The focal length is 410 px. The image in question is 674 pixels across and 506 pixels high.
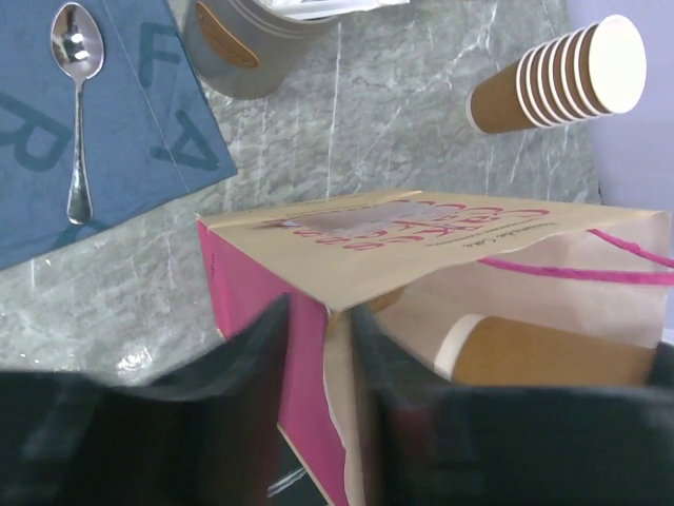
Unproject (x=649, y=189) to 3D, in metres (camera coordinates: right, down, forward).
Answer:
(0.486, -0.103, 0.632)

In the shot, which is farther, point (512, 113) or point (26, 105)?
point (512, 113)

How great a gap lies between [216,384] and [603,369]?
0.540 ft

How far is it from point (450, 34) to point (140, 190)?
410 mm

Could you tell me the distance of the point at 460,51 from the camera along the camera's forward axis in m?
0.517

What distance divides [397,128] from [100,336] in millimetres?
372

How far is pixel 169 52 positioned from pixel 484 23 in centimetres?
40.2

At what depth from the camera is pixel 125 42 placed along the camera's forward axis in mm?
348

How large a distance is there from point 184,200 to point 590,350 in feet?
1.092

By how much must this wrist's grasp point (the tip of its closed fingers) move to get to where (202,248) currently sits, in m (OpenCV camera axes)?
(-0.113, -0.024, 0.220)

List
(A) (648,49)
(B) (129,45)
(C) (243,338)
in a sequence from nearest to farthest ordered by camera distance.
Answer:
(C) (243,338) < (B) (129,45) < (A) (648,49)

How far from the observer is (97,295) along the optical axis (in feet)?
1.146

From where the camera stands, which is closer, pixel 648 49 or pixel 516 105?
pixel 516 105

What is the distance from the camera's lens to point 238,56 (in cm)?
31.1

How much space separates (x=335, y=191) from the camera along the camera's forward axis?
0.445 meters

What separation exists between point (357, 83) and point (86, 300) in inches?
13.56

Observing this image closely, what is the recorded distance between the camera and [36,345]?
33.1 cm

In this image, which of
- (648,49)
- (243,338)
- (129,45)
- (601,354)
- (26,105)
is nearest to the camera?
(243,338)

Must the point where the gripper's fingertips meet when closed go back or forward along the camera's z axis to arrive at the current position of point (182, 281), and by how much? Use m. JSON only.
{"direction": "forward", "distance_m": 0.230}

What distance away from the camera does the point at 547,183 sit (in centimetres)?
59.6

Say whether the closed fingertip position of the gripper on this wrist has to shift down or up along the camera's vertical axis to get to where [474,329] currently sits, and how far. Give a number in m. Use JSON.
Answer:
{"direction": "down", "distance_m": 0.022}

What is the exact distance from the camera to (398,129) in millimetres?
478

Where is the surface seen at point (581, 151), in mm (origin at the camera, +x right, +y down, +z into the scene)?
(380, -161, 630)

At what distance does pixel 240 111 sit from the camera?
0.398 m

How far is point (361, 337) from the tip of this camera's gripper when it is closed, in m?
0.049

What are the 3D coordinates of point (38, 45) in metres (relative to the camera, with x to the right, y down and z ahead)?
(-0.234, -0.165, 0.322)

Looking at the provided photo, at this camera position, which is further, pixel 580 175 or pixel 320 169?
pixel 580 175
